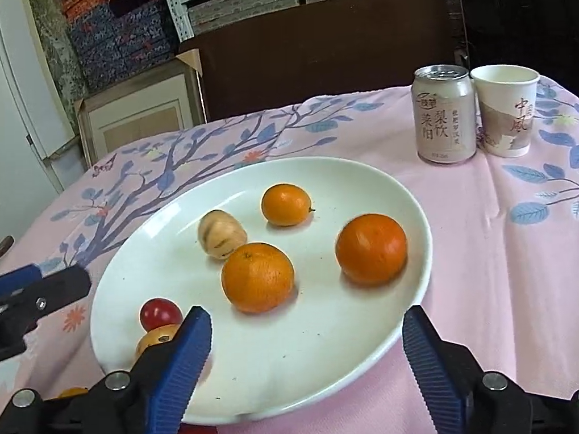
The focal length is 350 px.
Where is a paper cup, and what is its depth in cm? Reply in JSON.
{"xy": [506, 90], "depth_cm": 27.0}
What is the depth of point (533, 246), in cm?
21.5
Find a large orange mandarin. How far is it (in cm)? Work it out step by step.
Location: (370, 248)
Endpoints: (371, 213), (371, 286)
Size in the image = 286 - 213 = 73 px
True size ≈ 4.5 cm
Depth = focal length * true size / size in the image = 350 * 4.5 / 73 = 21.6 cm
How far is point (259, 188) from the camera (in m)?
0.340
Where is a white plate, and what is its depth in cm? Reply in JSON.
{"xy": [285, 359], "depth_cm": 19.8}
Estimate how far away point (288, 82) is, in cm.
106.9
